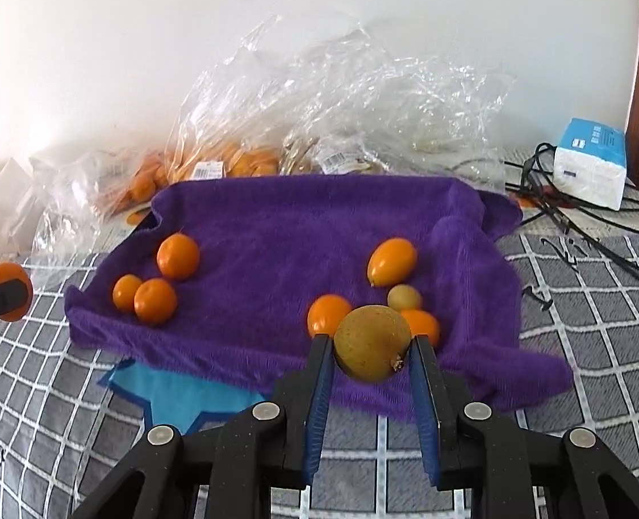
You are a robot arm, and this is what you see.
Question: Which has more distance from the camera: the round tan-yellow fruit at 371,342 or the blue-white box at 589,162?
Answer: The farther one is the blue-white box.

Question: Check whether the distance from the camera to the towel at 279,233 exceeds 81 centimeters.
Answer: no

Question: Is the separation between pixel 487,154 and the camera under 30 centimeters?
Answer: no

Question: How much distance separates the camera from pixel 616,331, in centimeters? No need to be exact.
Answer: It's 19 centimeters away.

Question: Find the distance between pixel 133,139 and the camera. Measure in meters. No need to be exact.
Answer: It's roughly 0.53 meters from the lens.

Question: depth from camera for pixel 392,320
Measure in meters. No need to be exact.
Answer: Depth: 0.11 meters.

